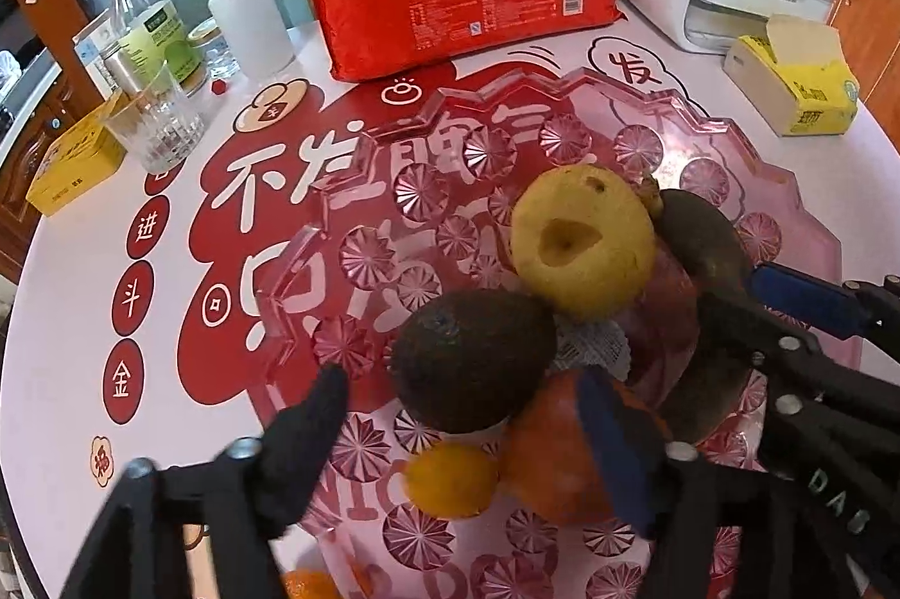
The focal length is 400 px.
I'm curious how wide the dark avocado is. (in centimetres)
6.5 cm
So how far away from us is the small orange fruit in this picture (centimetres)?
12.7 cm
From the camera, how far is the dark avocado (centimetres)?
13.6 cm
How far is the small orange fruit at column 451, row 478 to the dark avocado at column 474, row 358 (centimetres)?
4.5 cm
